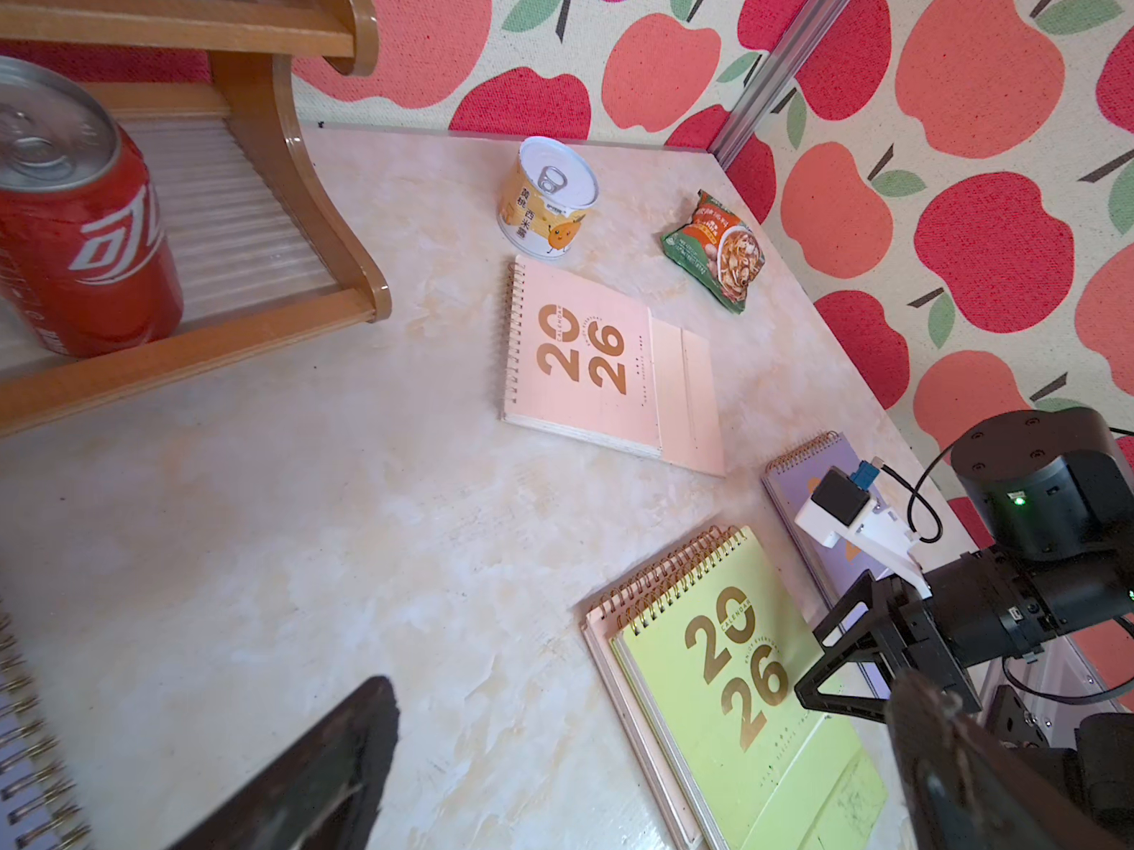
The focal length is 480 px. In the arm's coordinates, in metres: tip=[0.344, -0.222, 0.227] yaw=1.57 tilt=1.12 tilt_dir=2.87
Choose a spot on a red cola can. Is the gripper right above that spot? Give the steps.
Red cola can: pixel (65, 285)
Going straight down, the gripper lands at: (431, 734)
Error right in the image ~ -0.186 m
Error up in the image ~ 0.139 m
Image right, in the arm's axes = (cos(yaw), sin(yaw)) = (cos(1.57), sin(1.57)) = (0.001, 1.000)
Image up, in the arm's axes = (-sin(yaw), cos(yaw)) = (-1.000, 0.001)
Move = error right * image right + error up * image up = -0.186 * (0.001, 1.000) + 0.139 * (-1.000, 0.001) = (-0.139, -0.186) m
Goal = tip + move = (0.344, -0.222) + (-0.139, -0.186) = (0.205, -0.408) m
Distance to move = sqrt((-0.139)**2 + (-0.186)**2) = 0.232 m
Lined up (within 0.02 m)? 0.232 >= 0.02, so no
